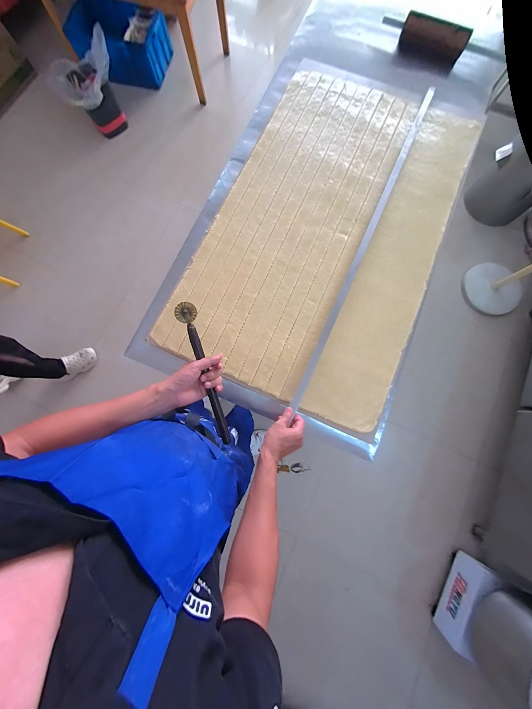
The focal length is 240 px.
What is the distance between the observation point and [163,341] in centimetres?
72.6

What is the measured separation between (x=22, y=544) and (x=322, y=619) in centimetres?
185.5

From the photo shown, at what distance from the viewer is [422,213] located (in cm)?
78.8

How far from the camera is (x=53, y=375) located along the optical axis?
134.1cm

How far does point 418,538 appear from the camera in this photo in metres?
1.420

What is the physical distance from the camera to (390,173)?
804mm

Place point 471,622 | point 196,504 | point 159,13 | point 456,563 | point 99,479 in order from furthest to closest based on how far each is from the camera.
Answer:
1. point 159,13
2. point 456,563
3. point 471,622
4. point 196,504
5. point 99,479

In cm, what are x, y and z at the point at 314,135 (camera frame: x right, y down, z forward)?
(17.1, -76.7, 85.0)

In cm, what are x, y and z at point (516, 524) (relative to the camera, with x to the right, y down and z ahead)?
(118.4, 80.5, 114.5)

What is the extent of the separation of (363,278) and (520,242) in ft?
6.064

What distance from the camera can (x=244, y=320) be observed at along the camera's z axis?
72.7cm

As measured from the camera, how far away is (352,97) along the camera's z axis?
0.878 metres

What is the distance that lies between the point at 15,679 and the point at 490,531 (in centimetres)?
182.0

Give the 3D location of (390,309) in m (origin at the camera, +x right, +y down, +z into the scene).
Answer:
(0.372, -0.135, 0.723)

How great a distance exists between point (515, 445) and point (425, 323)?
2.615 feet

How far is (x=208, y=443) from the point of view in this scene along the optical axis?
48.2cm

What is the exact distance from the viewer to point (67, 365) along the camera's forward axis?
4.672 feet

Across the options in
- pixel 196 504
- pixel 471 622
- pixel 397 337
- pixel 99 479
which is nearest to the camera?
pixel 99 479

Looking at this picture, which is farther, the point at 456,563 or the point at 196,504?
the point at 456,563

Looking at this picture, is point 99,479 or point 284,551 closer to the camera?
point 99,479

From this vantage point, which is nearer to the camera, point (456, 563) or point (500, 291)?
point (456, 563)

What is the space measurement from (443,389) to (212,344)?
1.536 meters

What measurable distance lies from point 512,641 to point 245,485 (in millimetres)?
1278
